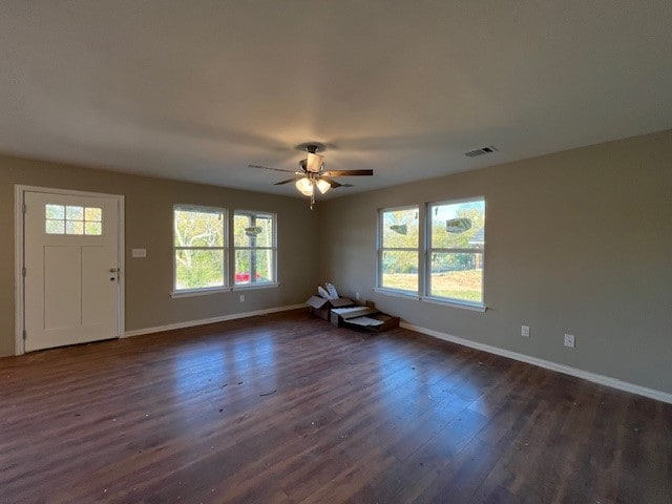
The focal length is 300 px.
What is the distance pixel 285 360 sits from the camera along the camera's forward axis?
349 cm

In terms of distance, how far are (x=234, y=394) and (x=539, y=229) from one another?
3.67 metres

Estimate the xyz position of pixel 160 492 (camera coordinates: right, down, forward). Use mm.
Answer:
(-963, 1319, 1628)

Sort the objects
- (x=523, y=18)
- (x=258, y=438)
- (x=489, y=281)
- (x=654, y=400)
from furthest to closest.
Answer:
(x=489, y=281)
(x=654, y=400)
(x=258, y=438)
(x=523, y=18)

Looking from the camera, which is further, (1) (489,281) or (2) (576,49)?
(1) (489,281)

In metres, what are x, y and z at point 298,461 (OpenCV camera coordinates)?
(-0.24, 1.33, 1.88)

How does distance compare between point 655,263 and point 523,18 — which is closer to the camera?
point 523,18

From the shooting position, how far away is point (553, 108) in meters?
2.25

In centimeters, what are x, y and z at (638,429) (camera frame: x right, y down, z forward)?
(227, 134, 223)

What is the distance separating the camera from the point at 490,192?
3.81 metres

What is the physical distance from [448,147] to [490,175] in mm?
1069

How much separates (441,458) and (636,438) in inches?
59.0

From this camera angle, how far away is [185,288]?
489 centimetres

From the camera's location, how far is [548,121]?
2477mm

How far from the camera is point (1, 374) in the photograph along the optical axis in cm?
305

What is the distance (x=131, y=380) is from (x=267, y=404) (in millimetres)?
1493

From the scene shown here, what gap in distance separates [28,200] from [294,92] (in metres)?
3.82

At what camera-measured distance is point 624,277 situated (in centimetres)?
286

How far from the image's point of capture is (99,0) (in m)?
1.27

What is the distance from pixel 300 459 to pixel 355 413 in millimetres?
647

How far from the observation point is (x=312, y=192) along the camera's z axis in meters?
3.16

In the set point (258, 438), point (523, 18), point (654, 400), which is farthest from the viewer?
point (654, 400)

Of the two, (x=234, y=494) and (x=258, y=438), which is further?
(x=258, y=438)
